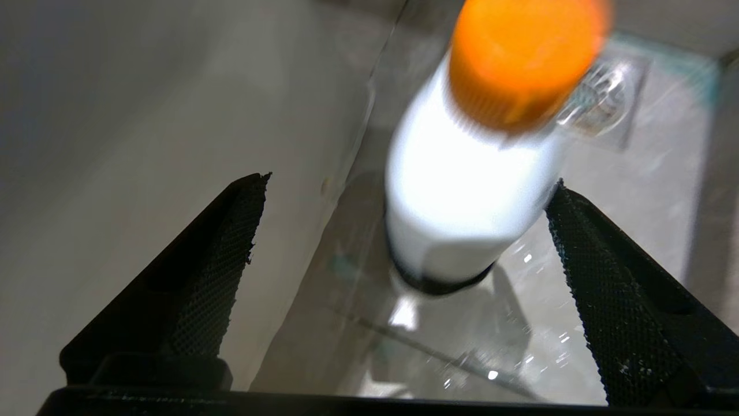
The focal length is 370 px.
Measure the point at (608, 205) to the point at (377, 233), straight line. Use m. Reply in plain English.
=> The point at (608, 205) and the point at (377, 233) sit about 0.206 m from each other.
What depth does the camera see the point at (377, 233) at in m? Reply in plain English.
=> The point at (377, 233) has a depth from the camera of 0.340 m.
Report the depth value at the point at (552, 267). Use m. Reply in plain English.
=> The depth of the point at (552, 267) is 0.320 m.
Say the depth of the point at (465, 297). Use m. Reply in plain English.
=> In camera coordinates, the point at (465, 297) has a depth of 0.312 m.
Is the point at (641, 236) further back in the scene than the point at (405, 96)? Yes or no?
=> No.
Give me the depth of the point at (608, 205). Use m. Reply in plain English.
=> Seen from the camera, the point at (608, 205) lies at a depth of 0.324 m.
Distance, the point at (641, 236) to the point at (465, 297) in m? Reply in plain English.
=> From the point at (641, 236) to the point at (465, 297) it is 0.160 m.
